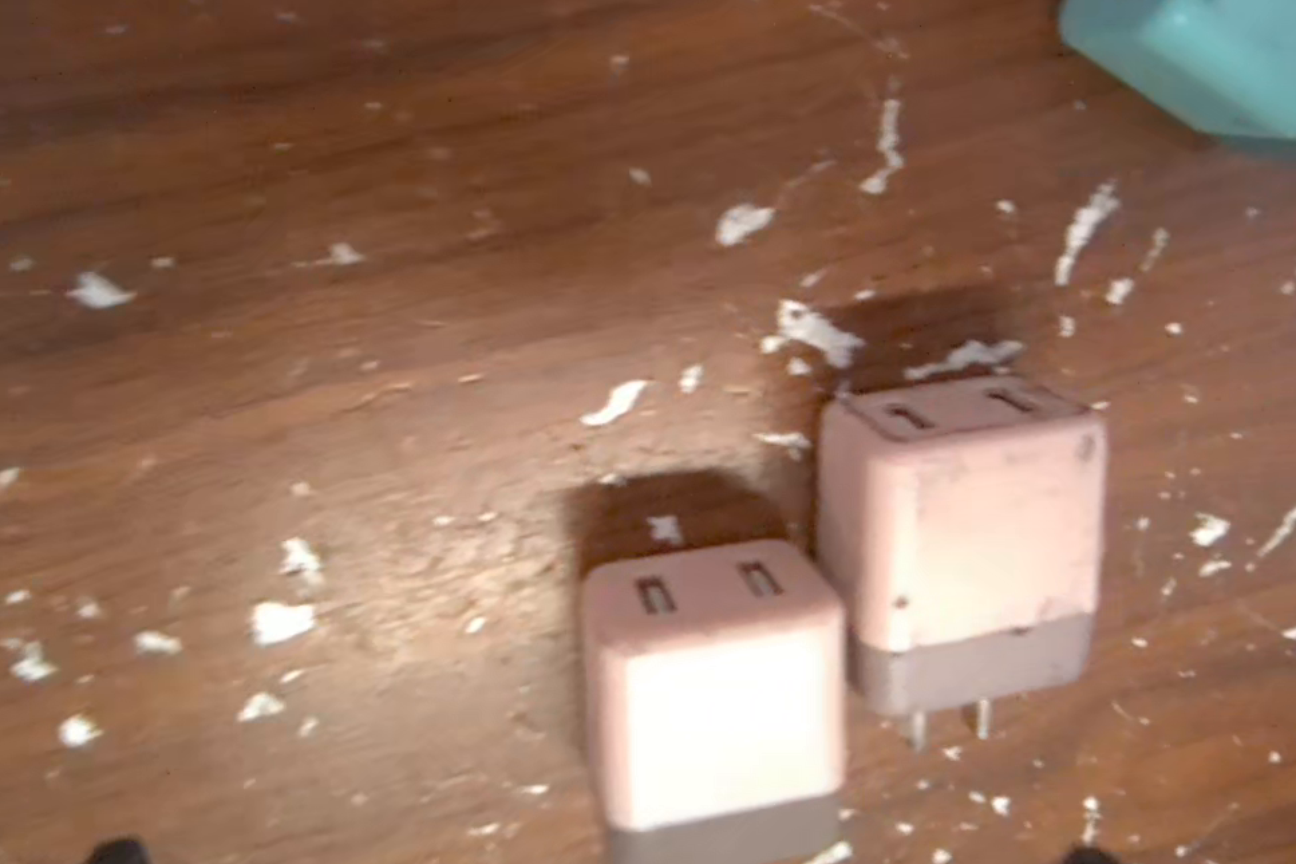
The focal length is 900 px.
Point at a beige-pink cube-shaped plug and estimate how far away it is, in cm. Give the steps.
Position in the image: (715, 632)
Edge pixels: (587, 718), (843, 704)
Apparent span = √((843 − 587)² + (718 − 704)²) = 256 px
Real span ≈ 4.2 cm
Distance from the camera = focal length × real span ÷ apparent span = 900 × 4.2 ÷ 256 = 14.8 cm
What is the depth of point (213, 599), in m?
0.147
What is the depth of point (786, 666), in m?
0.143
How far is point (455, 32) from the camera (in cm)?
13.0
